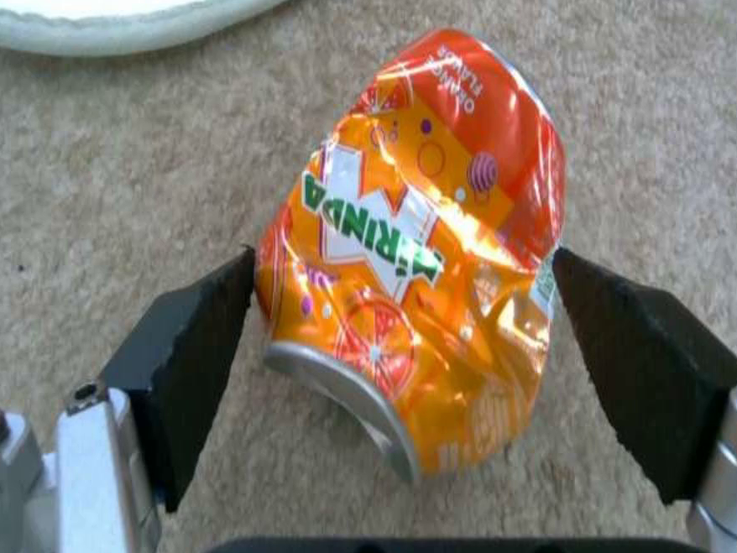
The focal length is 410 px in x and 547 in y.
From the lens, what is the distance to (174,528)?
0.122 metres

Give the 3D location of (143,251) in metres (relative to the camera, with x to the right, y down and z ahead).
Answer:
(-0.082, -0.007, 0.148)

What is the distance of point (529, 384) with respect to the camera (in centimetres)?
11.7

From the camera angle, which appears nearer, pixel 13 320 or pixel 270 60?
pixel 13 320

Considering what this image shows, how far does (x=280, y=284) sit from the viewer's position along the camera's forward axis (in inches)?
4.73

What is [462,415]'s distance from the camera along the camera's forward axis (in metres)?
0.109

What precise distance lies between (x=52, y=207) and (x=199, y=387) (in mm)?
100

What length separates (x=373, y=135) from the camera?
0.124 meters

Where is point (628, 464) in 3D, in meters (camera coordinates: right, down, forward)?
(0.096, 0.052, 0.149)

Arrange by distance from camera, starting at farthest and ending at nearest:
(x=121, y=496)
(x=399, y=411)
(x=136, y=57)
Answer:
(x=136, y=57), (x=399, y=411), (x=121, y=496)

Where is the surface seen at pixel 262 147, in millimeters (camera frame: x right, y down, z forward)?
(-44, -41, 170)

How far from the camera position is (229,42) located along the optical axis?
0.185m

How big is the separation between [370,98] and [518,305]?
6.4cm

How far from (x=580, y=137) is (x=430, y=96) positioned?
0.120m

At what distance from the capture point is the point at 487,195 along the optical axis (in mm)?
121

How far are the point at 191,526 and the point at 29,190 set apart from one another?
10.9cm

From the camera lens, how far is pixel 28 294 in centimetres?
13.7

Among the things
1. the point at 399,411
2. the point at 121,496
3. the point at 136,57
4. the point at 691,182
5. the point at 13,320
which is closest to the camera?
the point at 121,496

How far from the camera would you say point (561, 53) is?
0.723 ft

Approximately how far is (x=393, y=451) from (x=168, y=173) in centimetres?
11.9

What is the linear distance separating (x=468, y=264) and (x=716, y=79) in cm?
22.8

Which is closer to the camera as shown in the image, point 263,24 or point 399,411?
point 399,411

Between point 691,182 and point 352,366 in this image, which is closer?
point 352,366
